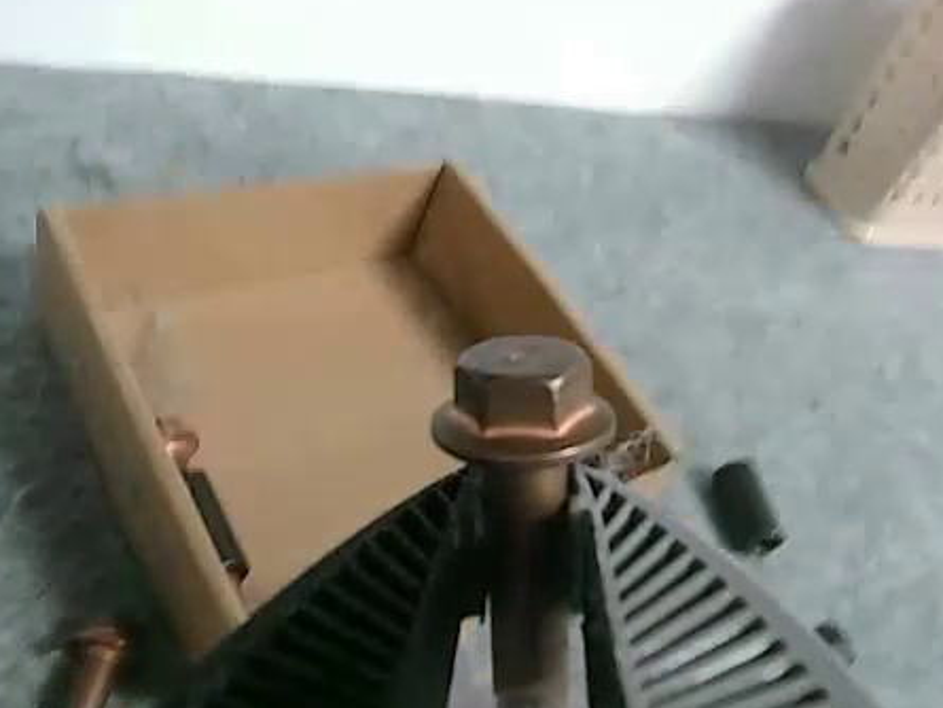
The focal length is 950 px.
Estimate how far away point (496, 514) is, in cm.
12.1
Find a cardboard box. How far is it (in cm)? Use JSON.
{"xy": [293, 319], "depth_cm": 36.5}
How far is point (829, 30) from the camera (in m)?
0.613
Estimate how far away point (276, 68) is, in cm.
46.6
